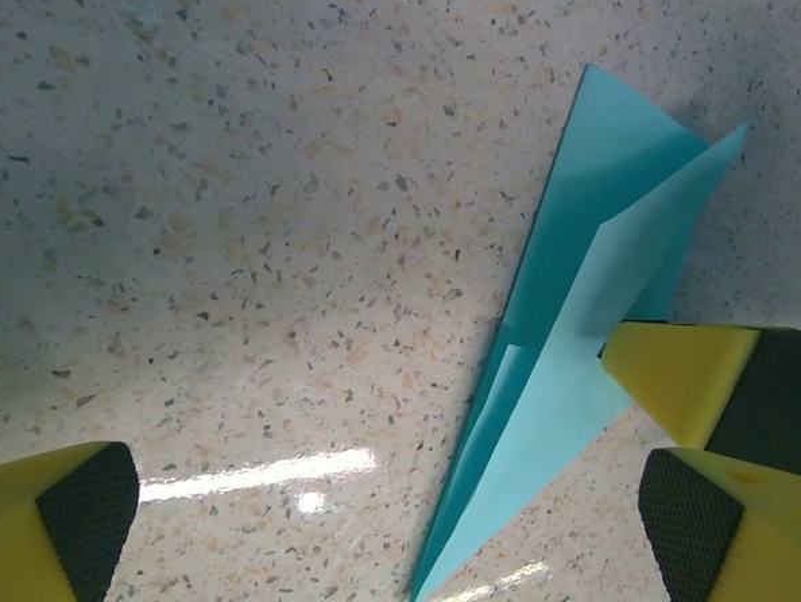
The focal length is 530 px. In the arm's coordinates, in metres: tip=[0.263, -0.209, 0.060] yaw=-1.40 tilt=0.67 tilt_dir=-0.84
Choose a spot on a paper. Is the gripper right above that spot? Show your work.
Paper: at (633, 180)
Where the gripper would land: (279, 387)
Offset right in the picture ≈ 0.142 m
Offset up in the picture ≈ 0.056 m
Picture right, in the arm's axes = (cos(yaw), sin(yaw)) = (cos(-1.40), sin(-1.40)) = (0.170, -0.985)
Picture up, in the arm's axes = (-sin(yaw), cos(yaw)) = (0.985, 0.170)
Move = offset right * picture right + offset up * picture up = 0.142 * (0.170, -0.985) + 0.056 * (0.985, 0.170) = (0.079, -0.130) m
Goal = tip + move = (0.263, -0.209) + (0.079, -0.130) = (0.342, -0.339) m
Distance to move = sqrt(0.079^2 + (-0.130)^2) = 0.152 m
Lined up (within 0.02 m)? 0.152 >= 0.02, so no
